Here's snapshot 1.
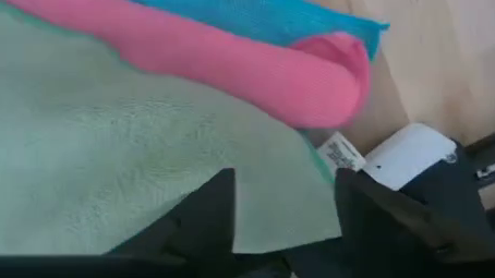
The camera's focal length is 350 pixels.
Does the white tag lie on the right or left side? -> right
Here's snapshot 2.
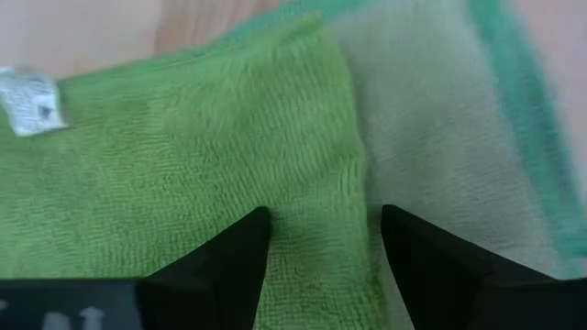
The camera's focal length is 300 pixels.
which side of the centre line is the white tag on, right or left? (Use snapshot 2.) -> left
